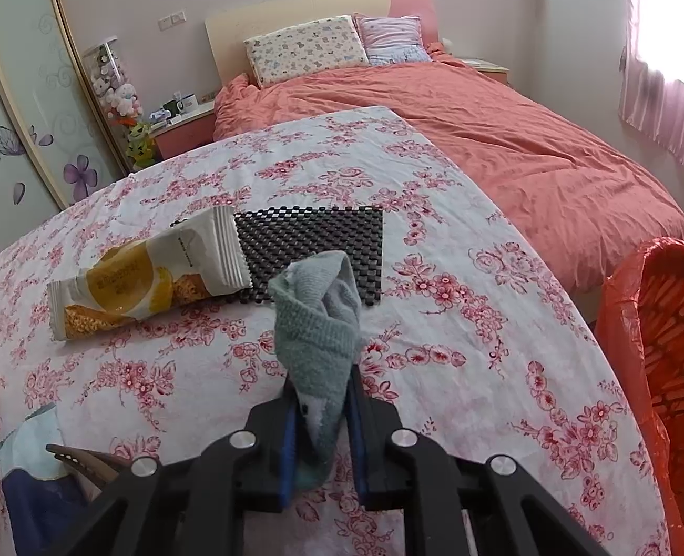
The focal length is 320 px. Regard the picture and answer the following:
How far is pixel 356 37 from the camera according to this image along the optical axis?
5.132 feet

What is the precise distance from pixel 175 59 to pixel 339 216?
7.163ft

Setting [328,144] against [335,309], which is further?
[328,144]

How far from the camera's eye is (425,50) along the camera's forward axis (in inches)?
66.97

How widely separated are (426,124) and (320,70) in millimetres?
1012

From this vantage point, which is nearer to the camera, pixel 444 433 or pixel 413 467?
pixel 413 467

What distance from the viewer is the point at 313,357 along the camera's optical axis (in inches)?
3.76

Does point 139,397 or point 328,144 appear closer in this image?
point 139,397

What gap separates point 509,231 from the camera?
180 mm

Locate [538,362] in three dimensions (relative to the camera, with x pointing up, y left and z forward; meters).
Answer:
(-0.035, -0.088, 0.121)

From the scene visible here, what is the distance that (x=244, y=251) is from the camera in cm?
19.2

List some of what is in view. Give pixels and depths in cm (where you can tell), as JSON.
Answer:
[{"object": "brown hair clip", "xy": [86, 459]}, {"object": "black mesh mat", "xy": [323, 243]}, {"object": "coral duvet", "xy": [486, 117], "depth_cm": 98.1}, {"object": "grey-green sock", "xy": [320, 322], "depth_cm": 9.8}, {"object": "orange-lined basket", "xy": [680, 380]}]

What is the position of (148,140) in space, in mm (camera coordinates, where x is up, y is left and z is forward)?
(897, 1201, 1648)

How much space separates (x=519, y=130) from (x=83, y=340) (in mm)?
1194

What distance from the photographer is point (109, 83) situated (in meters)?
1.31

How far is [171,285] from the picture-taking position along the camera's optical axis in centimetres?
15.4

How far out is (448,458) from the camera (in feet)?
0.22

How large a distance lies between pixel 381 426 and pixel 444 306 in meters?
0.08
